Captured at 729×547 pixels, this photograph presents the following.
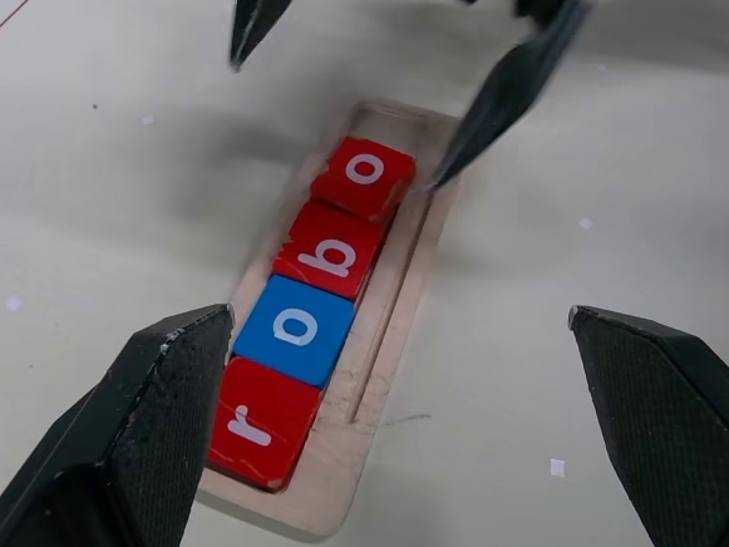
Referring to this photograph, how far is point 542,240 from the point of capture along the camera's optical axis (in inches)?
7.39

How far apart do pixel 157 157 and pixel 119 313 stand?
0.229 feet

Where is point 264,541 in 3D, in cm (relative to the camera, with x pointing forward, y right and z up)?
(13.4, -2.8, -7.5)

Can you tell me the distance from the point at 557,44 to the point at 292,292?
0.112 metres

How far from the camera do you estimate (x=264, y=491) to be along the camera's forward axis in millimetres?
140

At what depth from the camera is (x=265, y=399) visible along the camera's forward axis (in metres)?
0.147

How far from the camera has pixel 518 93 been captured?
149 millimetres

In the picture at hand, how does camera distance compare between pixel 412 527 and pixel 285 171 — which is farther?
pixel 285 171

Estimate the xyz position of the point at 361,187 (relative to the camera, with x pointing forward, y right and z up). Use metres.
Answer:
(0.183, -0.001, 0.031)

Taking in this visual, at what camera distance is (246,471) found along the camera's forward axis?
138 mm

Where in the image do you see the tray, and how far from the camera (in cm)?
[389, 299], 17.2 cm

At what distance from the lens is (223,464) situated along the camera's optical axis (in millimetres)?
139

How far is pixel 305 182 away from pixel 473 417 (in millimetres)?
108

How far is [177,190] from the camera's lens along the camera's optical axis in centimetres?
19.4

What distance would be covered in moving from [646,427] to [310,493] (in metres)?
0.095

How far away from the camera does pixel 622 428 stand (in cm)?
8.4

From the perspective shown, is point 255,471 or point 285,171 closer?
point 255,471

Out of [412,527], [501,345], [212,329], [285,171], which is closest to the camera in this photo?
[212,329]
